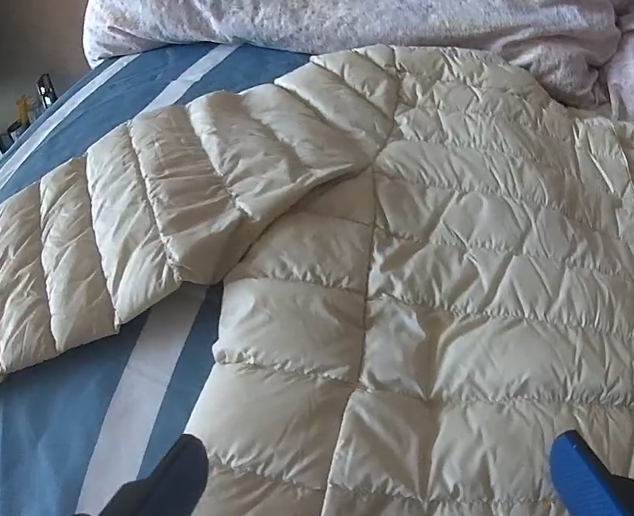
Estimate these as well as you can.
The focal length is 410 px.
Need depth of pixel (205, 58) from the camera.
416 millimetres
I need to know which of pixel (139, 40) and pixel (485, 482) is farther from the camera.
Pixel (139, 40)
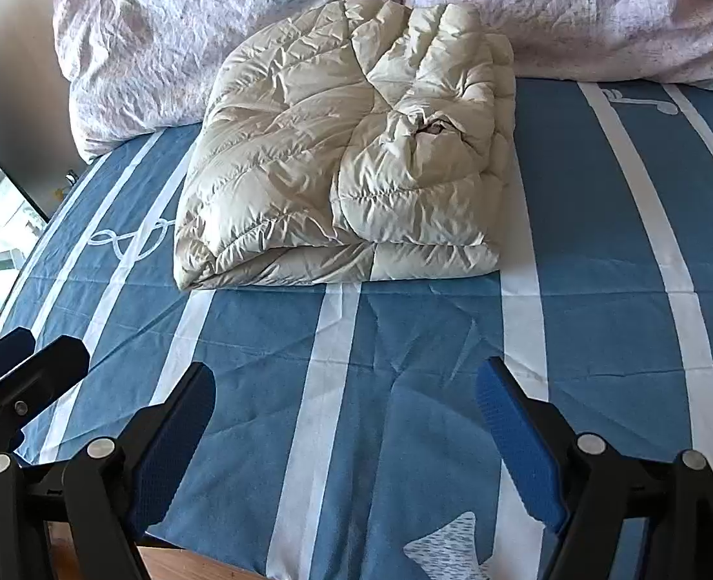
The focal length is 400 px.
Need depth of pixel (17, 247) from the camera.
790 millimetres
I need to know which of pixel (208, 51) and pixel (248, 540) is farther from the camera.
Pixel (208, 51)
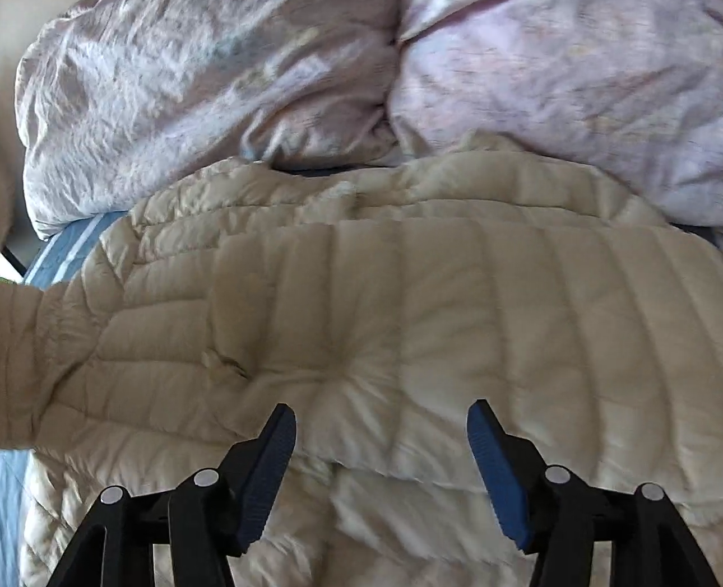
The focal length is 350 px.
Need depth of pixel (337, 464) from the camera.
135 millimetres
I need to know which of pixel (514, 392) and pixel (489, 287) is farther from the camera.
Pixel (489, 287)
